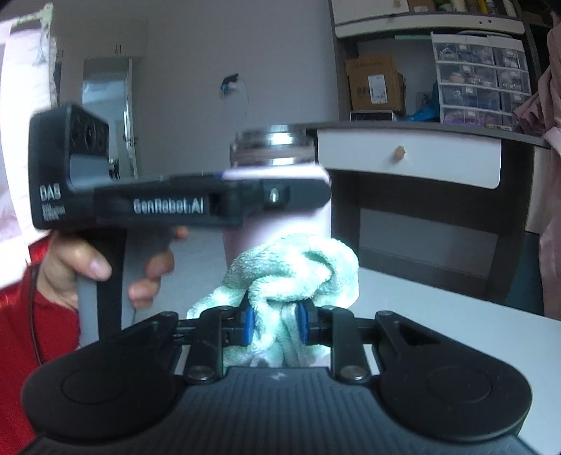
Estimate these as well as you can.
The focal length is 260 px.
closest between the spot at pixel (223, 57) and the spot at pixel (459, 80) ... the spot at pixel (459, 80)
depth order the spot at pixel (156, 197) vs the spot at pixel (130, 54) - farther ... the spot at pixel (130, 54)
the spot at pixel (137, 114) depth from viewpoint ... 3.2m
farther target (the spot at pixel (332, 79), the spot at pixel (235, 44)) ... the spot at pixel (235, 44)
